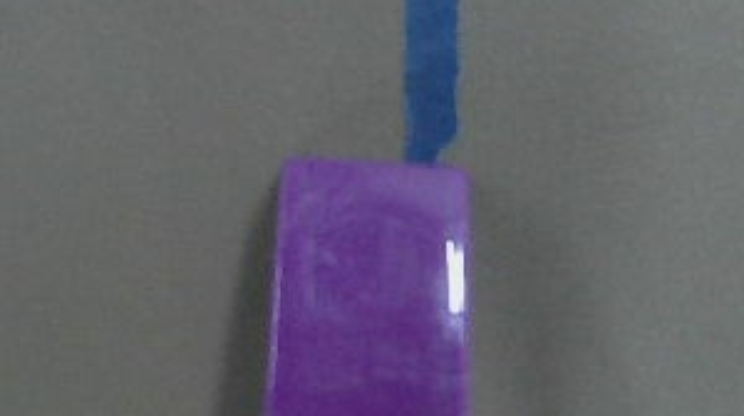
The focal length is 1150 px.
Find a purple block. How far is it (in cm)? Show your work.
Position in the image: (368, 380)
Edge pixels: (273, 305), (463, 315)
Size in pixels = √((463 − 273)² + (315 − 305)²) = 190 px
Real size ≈ 3.0 cm
Distance from the camera = focal length × real size / size in pixels = 1150 × 3.0 / 190 = 18.2 cm
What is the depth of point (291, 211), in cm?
18.5
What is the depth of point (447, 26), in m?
0.21
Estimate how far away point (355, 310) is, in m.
0.18
